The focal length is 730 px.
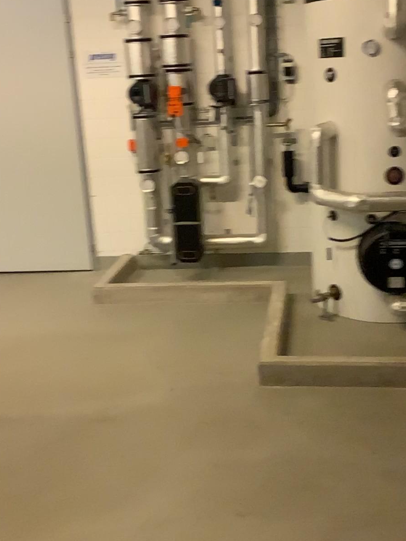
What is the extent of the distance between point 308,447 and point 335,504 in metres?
0.41

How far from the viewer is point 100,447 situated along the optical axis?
10.6 feet

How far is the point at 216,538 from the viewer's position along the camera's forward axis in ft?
8.50

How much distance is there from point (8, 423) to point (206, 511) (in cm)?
120

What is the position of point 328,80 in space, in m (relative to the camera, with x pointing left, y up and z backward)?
(-0.72, 1.10, -4.09)

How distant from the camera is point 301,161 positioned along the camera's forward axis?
433cm

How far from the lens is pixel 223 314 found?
185 inches

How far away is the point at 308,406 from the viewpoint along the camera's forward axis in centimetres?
344

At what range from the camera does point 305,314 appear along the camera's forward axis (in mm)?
4472

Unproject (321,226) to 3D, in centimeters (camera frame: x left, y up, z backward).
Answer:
(-74, 28, -449)

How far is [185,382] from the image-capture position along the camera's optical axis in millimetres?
3787

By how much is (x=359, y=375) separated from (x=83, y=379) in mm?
1430

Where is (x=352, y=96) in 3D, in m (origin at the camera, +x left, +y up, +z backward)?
(-0.86, 1.00, -4.08)

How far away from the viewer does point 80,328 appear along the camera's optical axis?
4605 millimetres

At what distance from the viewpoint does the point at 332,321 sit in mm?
4370
